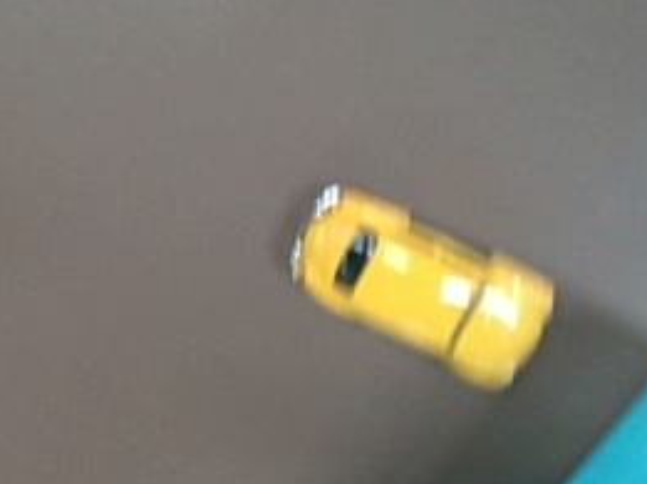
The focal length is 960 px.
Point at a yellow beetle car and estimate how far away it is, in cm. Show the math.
Pixel: (385, 271)
Edges: (304, 226), (536, 343)
Apparent span = sqrt((536 - 304)**2 + (343 - 226)**2) = 260 px
True span ~ 10.6 cm
Depth = focal length * true span / apparent span = 960 * 10.6 / 260 = 39.1 cm
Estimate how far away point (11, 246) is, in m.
0.418
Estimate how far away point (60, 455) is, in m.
0.441
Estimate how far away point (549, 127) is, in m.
0.390
